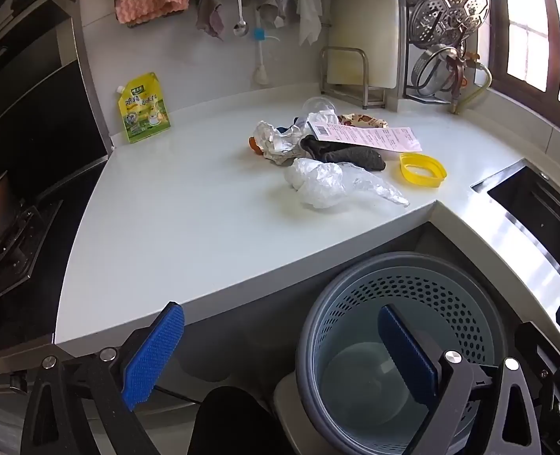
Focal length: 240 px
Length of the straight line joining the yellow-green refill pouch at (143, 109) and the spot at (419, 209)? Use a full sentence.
The estimated distance from the spot at (419, 209) to the yellow-green refill pouch at (143, 109) is 66 cm.

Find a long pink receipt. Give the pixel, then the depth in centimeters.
(372, 136), 34 cm

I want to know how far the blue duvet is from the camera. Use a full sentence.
The camera can't see the blue duvet from here.

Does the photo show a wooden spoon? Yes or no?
No.

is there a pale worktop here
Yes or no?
Yes.

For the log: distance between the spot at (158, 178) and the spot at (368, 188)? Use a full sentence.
The estimated distance from the spot at (368, 188) to the spot at (158, 178) is 32 cm.

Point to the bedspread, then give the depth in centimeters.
This photo doesn't show any bedspread.

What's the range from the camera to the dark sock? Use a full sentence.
By my estimate, the dark sock is 30 cm from the camera.

